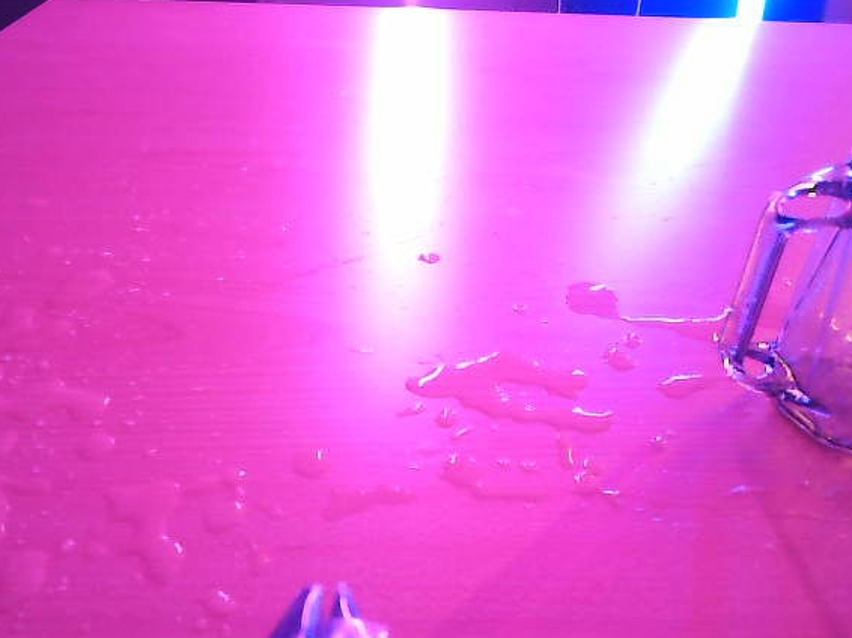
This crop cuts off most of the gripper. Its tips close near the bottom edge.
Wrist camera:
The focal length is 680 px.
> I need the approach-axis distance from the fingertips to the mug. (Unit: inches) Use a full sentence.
Measured along the approach axis, the fingertips are short of the mug by 7.1 inches.
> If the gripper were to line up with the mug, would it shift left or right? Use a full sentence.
Relative to the gripper, the mug is on the right.
